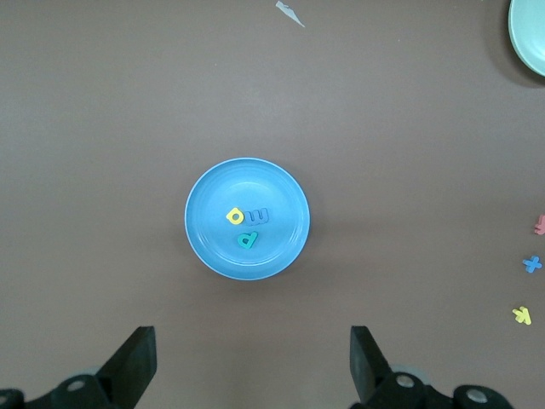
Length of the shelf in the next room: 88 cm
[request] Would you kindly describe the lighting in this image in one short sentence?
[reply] The lighting is soft and fairly dim, with gentle shadows on the surface.
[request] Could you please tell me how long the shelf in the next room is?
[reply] It is 88 cm long.
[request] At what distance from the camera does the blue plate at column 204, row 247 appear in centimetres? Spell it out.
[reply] fifty-four centimetres
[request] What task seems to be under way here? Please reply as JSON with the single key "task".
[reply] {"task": "placing small colourful letter pieces on a plate"}
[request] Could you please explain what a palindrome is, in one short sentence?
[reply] A palindrome is a word or phrase that reads the same forwards and backwards.
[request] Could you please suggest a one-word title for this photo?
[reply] Letters
